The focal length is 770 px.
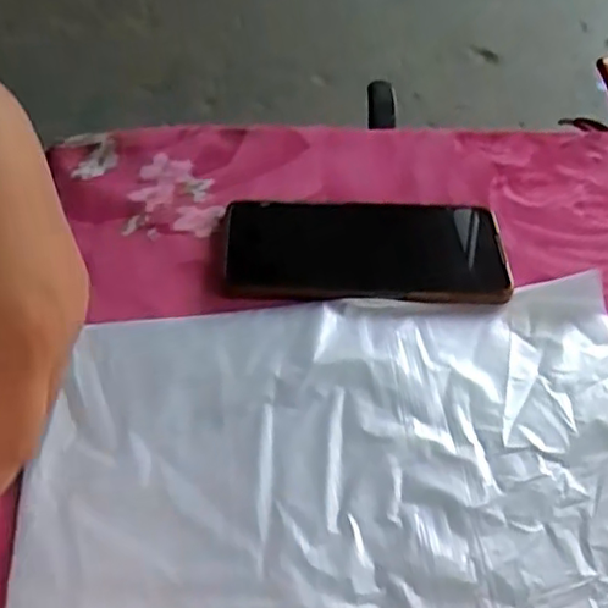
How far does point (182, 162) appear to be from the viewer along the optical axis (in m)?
0.50

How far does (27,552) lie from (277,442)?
0.385ft

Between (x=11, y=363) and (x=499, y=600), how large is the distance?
0.703ft

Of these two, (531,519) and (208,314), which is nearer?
(531,519)

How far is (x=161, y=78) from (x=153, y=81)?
2.0 centimetres

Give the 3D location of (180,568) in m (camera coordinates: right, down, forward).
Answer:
(-0.052, 0.110, 0.324)

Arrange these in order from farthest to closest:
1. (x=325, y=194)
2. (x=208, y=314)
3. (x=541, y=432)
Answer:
(x=325, y=194)
(x=208, y=314)
(x=541, y=432)

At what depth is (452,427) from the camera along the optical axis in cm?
37.1

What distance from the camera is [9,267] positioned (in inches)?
9.22

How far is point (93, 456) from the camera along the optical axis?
0.36 meters

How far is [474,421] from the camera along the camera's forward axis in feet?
1.23

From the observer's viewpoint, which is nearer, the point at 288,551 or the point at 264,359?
the point at 288,551

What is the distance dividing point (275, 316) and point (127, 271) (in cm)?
9.0

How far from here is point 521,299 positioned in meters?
0.42

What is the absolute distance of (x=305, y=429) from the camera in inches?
14.57

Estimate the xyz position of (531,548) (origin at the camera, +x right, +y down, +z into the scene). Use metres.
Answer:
(0.098, 0.105, 0.333)

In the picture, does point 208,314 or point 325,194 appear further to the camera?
point 325,194

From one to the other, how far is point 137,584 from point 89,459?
6.5 cm

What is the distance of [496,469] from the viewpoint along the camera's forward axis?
0.36 metres

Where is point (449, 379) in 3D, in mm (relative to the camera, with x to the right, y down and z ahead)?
(74, 38, 389)

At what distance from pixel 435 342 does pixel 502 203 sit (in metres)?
0.13

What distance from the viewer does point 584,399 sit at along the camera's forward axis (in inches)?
15.14

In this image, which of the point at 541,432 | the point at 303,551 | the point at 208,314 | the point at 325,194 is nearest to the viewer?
the point at 303,551
